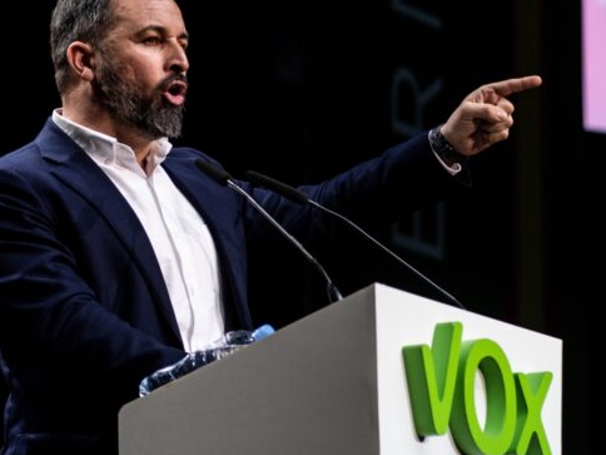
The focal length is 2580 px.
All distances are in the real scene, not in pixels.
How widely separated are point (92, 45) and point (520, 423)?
72.4 inches

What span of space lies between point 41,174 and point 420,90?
3.36 metres

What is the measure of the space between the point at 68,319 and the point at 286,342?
35.2 inches

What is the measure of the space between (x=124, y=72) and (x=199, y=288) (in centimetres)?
52

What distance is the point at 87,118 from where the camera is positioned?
4826mm

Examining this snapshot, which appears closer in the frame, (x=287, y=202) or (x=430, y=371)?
(x=430, y=371)

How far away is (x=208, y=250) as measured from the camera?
15.2 feet

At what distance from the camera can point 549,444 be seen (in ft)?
11.3

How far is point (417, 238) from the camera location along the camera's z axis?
7.46 metres

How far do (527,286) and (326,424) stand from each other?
484 centimetres

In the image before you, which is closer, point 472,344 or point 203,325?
point 472,344

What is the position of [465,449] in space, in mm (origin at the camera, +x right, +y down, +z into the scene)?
(192, 262, 3057)

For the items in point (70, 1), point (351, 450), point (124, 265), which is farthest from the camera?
point (70, 1)

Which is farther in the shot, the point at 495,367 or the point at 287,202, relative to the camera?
the point at 287,202

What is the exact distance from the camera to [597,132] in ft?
30.1

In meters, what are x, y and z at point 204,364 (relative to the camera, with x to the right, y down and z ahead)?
(-0.13, 0.18, 3.49)

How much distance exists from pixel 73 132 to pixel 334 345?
1.82 meters

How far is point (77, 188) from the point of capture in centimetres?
436

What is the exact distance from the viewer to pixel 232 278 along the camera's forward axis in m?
4.57

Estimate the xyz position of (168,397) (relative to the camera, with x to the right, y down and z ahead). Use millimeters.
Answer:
(-172, 217, 3292)

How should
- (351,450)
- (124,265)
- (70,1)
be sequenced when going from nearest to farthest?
1. (351,450)
2. (124,265)
3. (70,1)

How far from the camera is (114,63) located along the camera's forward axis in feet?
15.7

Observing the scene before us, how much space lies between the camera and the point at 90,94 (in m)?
4.84
